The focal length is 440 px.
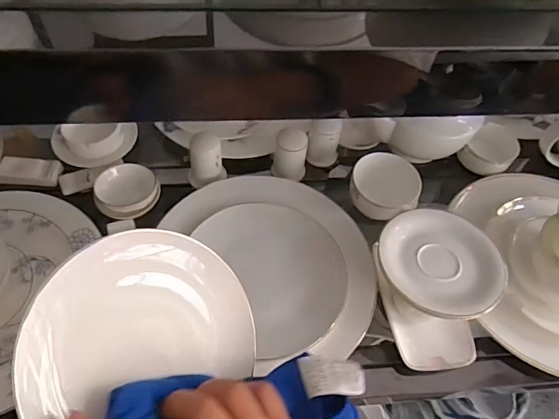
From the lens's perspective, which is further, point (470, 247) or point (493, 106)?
point (493, 106)

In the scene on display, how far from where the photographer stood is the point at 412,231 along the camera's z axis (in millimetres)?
465

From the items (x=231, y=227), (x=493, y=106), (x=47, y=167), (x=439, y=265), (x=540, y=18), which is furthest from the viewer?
(x=493, y=106)

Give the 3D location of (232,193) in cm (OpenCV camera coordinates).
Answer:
(-6.0, -2.1, 56.1)

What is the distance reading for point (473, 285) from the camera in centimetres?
44.6

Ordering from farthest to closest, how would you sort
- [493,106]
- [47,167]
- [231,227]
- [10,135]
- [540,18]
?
[493,106] > [10,135] > [47,167] > [231,227] > [540,18]

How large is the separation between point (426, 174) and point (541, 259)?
0.783 ft

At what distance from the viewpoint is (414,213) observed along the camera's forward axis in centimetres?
47.7

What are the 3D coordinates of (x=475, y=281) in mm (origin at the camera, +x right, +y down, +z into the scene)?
(196, 72, 447)

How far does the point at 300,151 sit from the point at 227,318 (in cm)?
27.5

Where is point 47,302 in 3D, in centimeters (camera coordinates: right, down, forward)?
(-15.2, 6.1, 28.7)

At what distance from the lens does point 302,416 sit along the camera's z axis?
321 mm

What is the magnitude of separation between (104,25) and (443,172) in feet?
1.799

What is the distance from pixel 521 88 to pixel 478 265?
4.938 ft

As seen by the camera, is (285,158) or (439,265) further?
(285,158)

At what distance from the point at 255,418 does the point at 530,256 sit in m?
0.402

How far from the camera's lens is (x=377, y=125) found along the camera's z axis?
1.945ft

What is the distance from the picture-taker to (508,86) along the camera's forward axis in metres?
1.821

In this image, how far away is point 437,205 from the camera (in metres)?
0.720

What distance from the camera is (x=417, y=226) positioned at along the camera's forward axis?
1.545ft

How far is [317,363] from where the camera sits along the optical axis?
0.340m

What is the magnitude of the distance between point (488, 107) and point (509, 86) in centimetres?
15.7

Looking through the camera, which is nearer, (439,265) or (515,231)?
(439,265)
